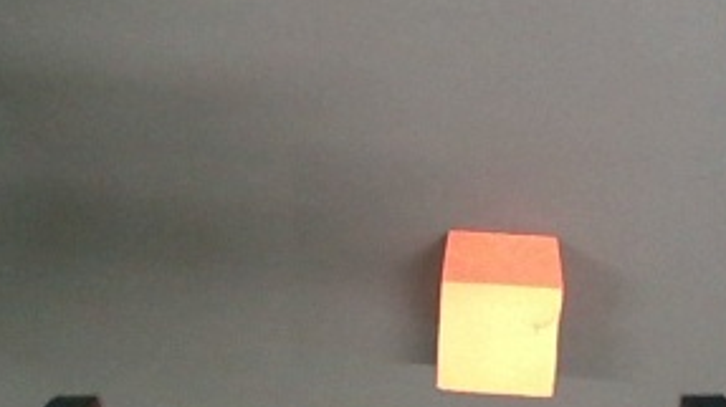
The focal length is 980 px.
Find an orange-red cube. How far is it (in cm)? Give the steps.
Position in the image: (499, 312)
Endpoints: (495, 396), (505, 234)
Size in the image = sqrt((505 - 495)^2 + (396 - 234)^2) = 162 px
Real size: about 8.4 cm
Depth = focal length * real size / size in the image = 980 * 8.4 / 162 = 50.8 cm
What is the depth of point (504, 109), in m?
0.523
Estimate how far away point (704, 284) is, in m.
0.544
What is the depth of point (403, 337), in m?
0.564
